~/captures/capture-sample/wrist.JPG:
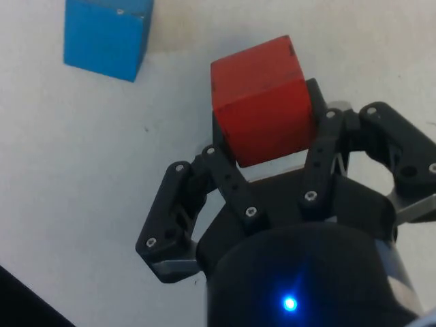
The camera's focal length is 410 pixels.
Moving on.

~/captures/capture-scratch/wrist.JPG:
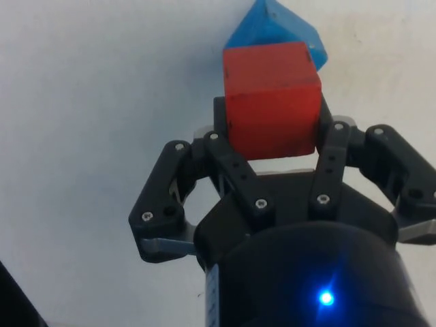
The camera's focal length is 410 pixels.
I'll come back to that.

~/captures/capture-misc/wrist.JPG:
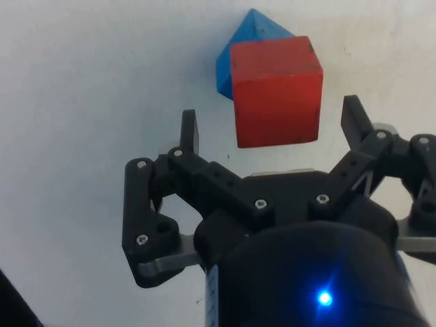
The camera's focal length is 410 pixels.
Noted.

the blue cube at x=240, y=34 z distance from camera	12 inches.
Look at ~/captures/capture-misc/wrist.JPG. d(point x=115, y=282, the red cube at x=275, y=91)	15 inches.
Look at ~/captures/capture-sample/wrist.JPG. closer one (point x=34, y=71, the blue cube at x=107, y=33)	The blue cube at x=107, y=33.
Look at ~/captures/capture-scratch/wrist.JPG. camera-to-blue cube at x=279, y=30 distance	10 inches.
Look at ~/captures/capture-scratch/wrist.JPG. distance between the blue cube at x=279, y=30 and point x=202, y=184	7 inches.
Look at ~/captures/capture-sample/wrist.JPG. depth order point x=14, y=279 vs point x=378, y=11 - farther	Point x=14, y=279.
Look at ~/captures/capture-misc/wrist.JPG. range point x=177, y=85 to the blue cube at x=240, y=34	3 inches.
